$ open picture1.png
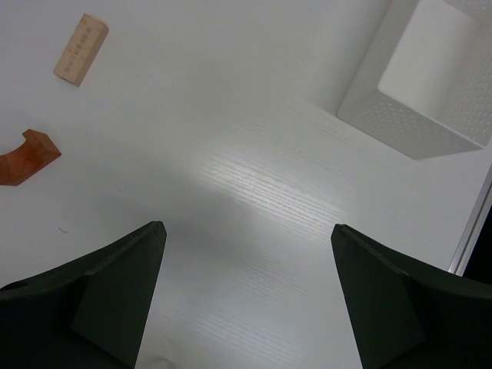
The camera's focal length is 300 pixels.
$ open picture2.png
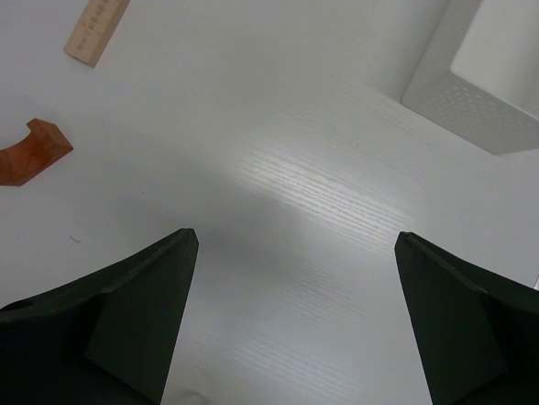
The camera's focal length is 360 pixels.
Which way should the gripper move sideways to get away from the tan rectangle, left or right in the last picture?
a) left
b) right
b)
